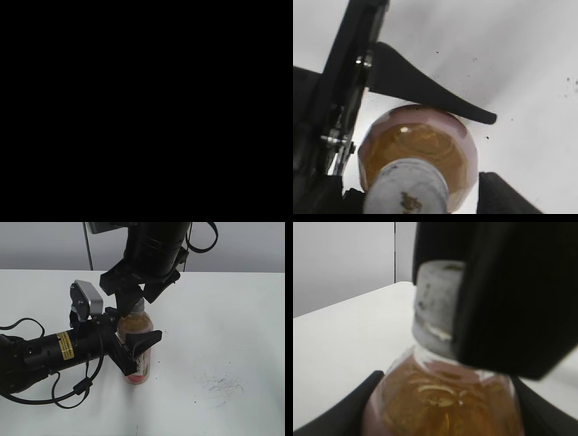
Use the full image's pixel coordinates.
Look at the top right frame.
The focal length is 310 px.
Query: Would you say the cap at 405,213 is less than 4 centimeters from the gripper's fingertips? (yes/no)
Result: yes
